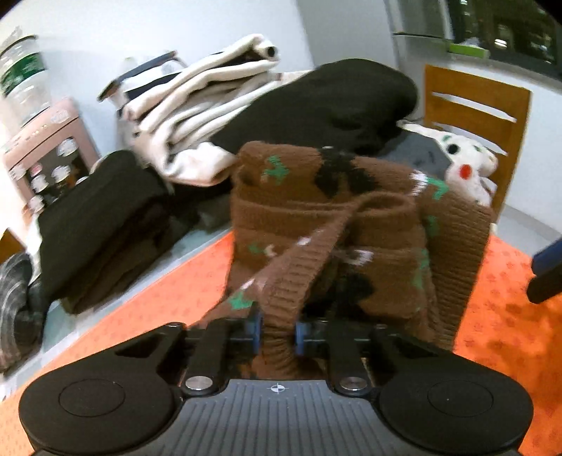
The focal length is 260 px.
brown knitted sweater (x, y) = (351,225)
front-most of the spot at pixel (142,141), the spot at pixel (384,185) = the spot at pixel (384,185)
the spot at pixel (206,219) minus the orange table cover at (499,316) depth = 19.0 centimeters
camera range to the spot at pixel (143,373) = 5.8 centimeters
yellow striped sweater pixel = not in view
